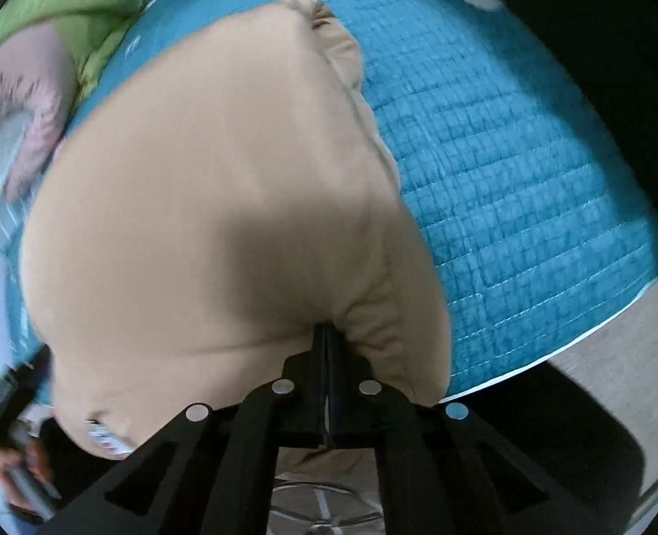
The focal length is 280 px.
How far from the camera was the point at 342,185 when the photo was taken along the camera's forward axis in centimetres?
12.6

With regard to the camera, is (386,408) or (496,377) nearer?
(386,408)

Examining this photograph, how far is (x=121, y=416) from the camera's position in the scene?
16.7cm

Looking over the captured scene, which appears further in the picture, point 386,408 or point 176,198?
point 176,198

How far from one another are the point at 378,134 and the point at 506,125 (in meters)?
0.076

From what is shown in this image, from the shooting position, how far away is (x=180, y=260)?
0.475 feet

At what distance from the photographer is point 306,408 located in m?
0.074

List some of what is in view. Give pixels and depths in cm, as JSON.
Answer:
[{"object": "bed cover", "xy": [525, 198], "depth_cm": 11.1}]

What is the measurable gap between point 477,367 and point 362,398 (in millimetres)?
74

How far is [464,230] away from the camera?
12.1 cm

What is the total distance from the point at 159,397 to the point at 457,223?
0.729 feet

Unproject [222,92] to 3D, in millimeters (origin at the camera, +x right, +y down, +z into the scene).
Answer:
(-64, -106, 132)

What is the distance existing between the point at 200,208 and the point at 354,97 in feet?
0.350

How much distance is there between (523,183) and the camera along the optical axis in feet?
0.366

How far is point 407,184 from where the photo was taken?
5.15 inches

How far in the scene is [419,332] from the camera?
0.120 m

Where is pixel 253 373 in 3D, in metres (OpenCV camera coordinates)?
(-0.041, 0.058, 0.139)

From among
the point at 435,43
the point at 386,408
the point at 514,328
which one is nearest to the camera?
the point at 386,408
